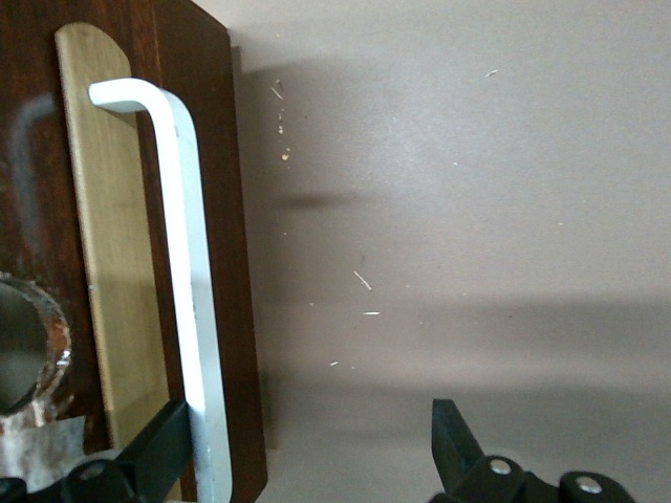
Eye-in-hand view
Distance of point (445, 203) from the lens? It's roughly 25.5 cm from the lens.
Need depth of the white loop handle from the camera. I'd estimate 14.2 cm.
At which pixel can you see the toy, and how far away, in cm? I don't see any toy in this image.
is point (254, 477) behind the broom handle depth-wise This image doesn't seem to have a broom handle in it.
